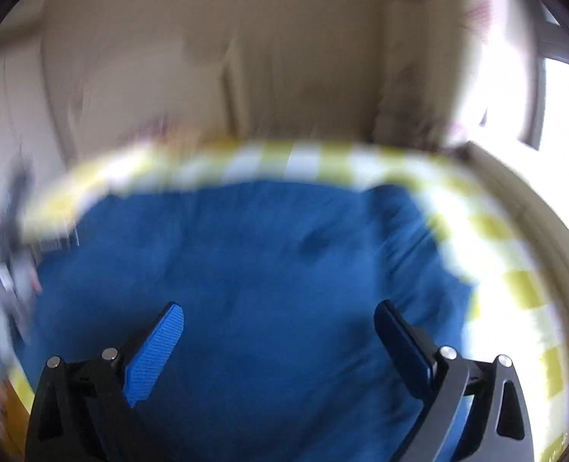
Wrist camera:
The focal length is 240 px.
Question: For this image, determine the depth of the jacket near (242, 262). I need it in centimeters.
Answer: 21.6

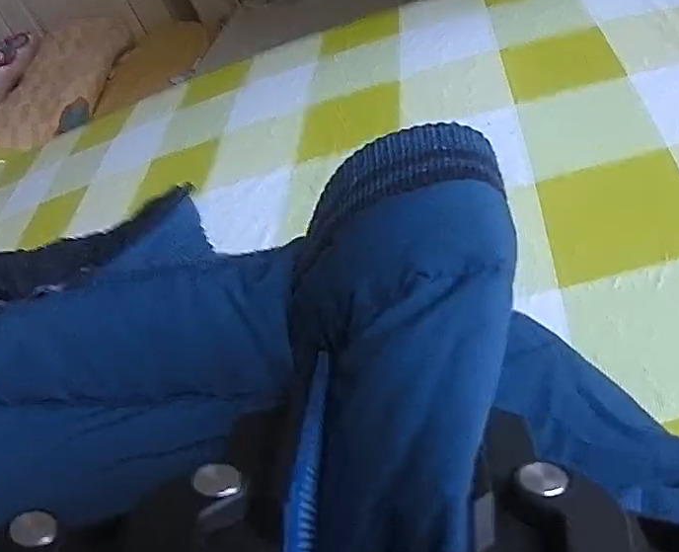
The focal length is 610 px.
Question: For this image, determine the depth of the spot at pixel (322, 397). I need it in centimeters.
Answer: 10.1

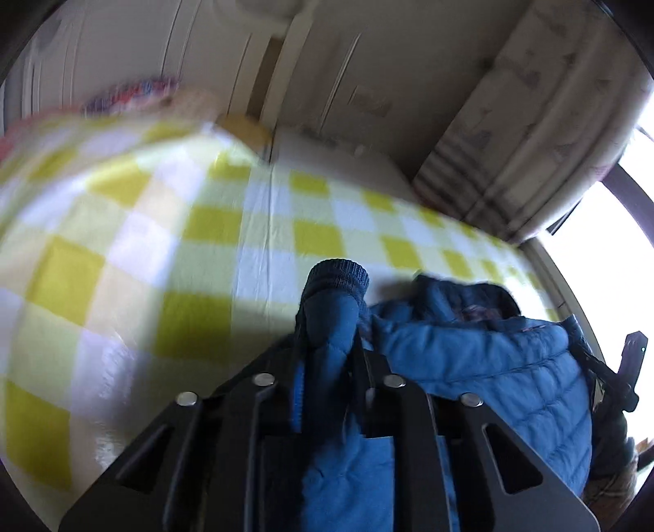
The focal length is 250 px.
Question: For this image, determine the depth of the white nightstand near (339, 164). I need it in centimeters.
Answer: 79.4

